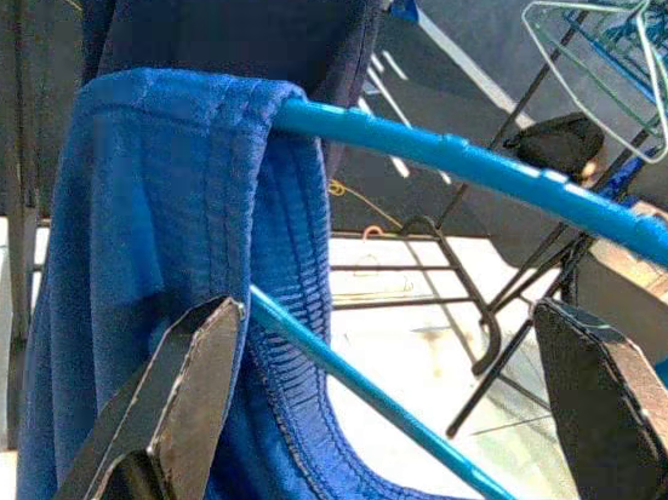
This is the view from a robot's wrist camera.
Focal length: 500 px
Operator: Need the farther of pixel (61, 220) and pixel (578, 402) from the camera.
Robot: pixel (61, 220)
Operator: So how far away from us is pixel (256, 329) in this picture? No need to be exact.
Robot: 12 centimeters
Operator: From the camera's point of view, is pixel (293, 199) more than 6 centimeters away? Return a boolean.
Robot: true
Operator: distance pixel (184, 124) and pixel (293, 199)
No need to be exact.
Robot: 3 centimeters
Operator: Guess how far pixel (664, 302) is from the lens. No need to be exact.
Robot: 102 centimeters
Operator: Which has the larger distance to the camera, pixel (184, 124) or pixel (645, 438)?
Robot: pixel (184, 124)
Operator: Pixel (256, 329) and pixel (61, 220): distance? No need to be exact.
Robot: 5 centimeters
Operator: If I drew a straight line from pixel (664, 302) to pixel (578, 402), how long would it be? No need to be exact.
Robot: 115 centimeters
